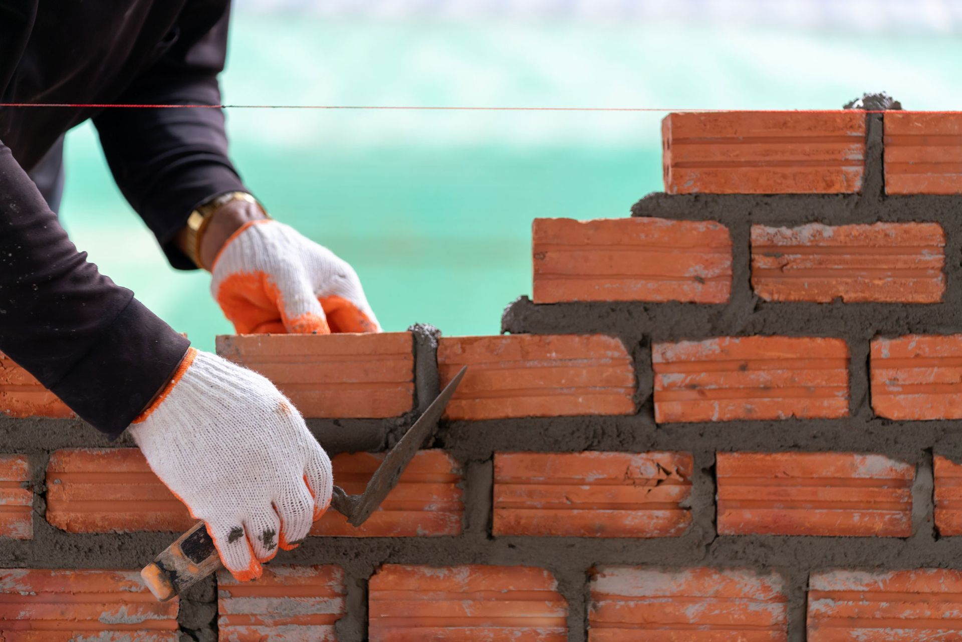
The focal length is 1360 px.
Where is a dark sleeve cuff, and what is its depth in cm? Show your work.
Position in the image: (122, 370)
Edges: (80, 417), (165, 324)
Size in the image = √((165 - 80)² + (417 - 324)²) = 126 px
True size ≈ 8.8 cm
Depth = focal length × true size / size in the image = 1360 × 8.8 / 126 = 95.0 cm
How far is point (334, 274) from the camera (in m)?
1.295
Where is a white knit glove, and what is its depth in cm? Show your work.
Position in the image: (237, 458)
Edges: (177, 372), (292, 547)
Size in the image = √((292 - 177)² + (547 - 372)²) = 209 px
True size ≈ 15.1 cm
Depth = focal length × true size / size in the image = 1360 × 15.1 / 209 = 98.3 cm
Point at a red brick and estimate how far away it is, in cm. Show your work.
Position in the image: (764, 151)
Edges: (664, 153), (864, 151)
Size in the image = √((864 - 664)² + (153 - 151)²) = 200 px
True size ≈ 15.6 cm
Depth = focal length × true size / size in the image = 1360 × 15.6 / 200 = 106.1 cm
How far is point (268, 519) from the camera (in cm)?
98.1
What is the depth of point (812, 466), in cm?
106.5
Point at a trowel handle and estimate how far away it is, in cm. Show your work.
Position in the image: (182, 564)
Edges: (150, 589), (213, 540)
Size in the image = √((213 - 150)² + (589 - 540)²) = 80 px
True size ≈ 5.6 cm
Depth = focal length × true size / size in the image = 1360 × 5.6 / 80 = 95.2 cm
